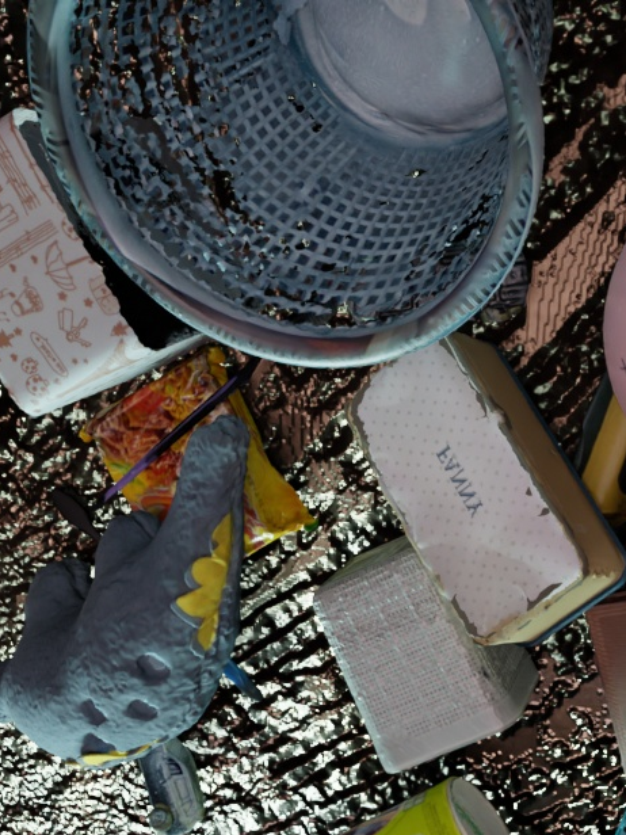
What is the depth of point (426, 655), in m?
0.689
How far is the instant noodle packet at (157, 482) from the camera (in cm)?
75.5
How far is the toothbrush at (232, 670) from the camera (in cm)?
80.0
